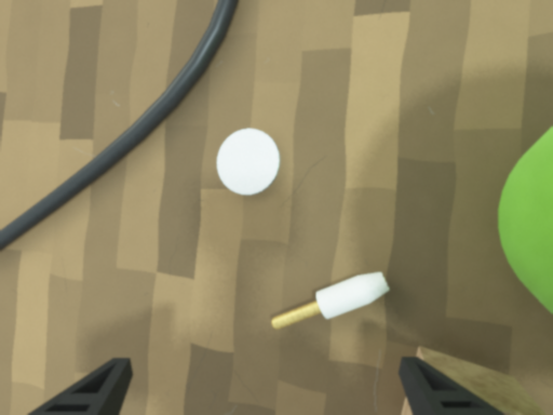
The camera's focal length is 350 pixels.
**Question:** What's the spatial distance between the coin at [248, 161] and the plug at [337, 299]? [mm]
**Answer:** 55 mm

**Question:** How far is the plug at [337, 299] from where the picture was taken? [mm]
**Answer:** 106 mm

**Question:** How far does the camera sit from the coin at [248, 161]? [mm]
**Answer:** 122 mm

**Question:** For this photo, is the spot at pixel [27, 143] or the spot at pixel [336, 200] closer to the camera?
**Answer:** The spot at pixel [336, 200]

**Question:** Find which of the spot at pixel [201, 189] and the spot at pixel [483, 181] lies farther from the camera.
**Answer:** The spot at pixel [201, 189]

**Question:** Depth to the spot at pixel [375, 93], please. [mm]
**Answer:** 113 mm

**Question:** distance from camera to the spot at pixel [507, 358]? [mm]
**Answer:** 101 mm

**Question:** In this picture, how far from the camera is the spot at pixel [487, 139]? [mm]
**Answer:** 104 mm

